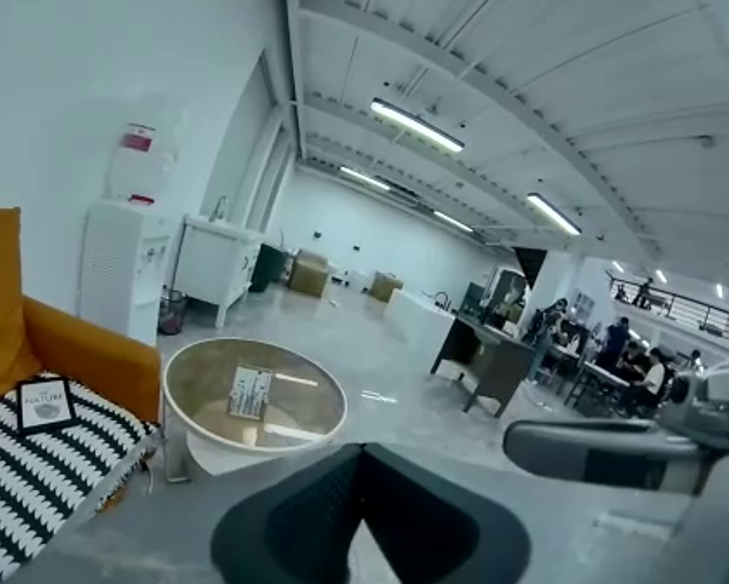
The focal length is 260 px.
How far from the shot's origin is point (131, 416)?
1.585ft

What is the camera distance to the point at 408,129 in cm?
337.9

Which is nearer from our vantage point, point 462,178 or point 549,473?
point 549,473

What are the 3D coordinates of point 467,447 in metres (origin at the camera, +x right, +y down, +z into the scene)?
(0.702, 1.030, 1.530)

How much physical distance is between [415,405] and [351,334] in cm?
132.7

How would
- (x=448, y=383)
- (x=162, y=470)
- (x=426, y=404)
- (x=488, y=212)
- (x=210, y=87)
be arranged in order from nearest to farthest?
1. (x=162, y=470)
2. (x=210, y=87)
3. (x=426, y=404)
4. (x=448, y=383)
5. (x=488, y=212)

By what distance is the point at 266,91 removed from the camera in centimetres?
274.1

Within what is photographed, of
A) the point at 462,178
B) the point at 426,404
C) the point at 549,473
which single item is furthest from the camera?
the point at 462,178

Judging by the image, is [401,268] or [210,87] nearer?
[210,87]

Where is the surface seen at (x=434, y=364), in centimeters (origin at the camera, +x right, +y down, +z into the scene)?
(75.1, 76.0, 267.8)

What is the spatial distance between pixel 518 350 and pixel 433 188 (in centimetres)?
387.7

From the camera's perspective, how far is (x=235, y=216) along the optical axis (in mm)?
3485

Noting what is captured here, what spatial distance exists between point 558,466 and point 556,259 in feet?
19.200

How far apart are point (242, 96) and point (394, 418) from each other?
3.169 metres

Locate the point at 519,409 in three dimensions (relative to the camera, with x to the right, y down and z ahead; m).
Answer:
(1.703, 1.251, 2.474)

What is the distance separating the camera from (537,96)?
5.882ft

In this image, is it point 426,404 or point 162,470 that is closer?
point 162,470

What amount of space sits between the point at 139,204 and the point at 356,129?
13.080ft

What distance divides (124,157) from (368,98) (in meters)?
3.137

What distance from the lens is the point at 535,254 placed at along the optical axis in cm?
493.8

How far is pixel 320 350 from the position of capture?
7.453 ft

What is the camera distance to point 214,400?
2.901 ft

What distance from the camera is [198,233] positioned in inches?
68.81
